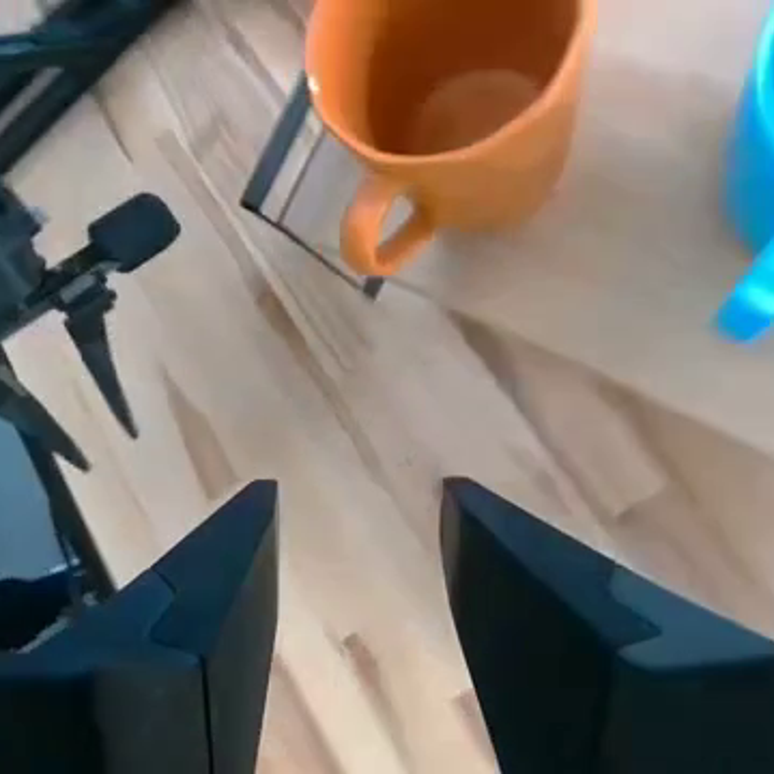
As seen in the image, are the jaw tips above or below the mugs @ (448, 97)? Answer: Below
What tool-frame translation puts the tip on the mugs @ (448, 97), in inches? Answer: Right 1.9in; up 2.6in; forward 8.4in
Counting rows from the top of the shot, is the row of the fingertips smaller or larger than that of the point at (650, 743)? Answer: Smaller
